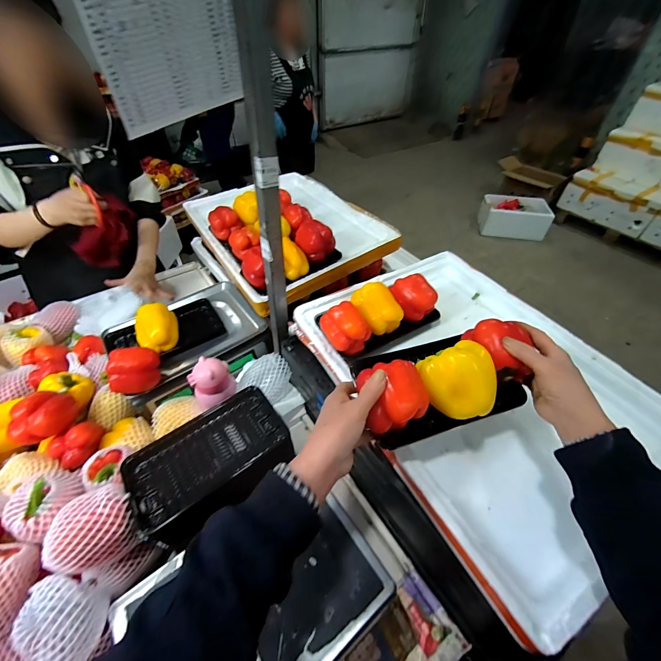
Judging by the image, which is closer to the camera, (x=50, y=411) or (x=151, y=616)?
(x=151, y=616)

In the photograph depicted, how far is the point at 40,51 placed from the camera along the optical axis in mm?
686

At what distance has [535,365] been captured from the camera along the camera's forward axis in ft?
1.27

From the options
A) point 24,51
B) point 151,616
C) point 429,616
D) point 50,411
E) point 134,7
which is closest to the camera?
point 151,616

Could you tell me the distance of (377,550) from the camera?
0.56m

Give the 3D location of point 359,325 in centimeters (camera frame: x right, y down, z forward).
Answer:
(5.1, -0.8, 55.8)

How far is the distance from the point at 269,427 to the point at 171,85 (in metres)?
0.50

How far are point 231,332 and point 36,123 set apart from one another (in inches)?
26.01

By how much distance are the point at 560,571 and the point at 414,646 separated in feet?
0.82

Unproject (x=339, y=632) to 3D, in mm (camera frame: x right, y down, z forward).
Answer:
(11, 403, 417)

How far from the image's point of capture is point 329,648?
0.41 meters

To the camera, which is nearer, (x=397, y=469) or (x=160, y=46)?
(x=160, y=46)

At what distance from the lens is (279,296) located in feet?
2.03

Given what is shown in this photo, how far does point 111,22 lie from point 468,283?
72.2 centimetres

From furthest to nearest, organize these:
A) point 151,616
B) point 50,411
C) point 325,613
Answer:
point 50,411 > point 325,613 > point 151,616

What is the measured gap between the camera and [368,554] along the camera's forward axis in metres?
0.48

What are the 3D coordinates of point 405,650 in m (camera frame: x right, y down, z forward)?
(0.110, 0.471, 0.460)

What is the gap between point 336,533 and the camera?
1.604 ft

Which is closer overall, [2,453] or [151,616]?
[151,616]

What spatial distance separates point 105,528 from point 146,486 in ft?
0.23

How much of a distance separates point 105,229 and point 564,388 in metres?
0.91

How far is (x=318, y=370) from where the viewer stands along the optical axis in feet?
2.02

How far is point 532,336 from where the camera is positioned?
44.2cm
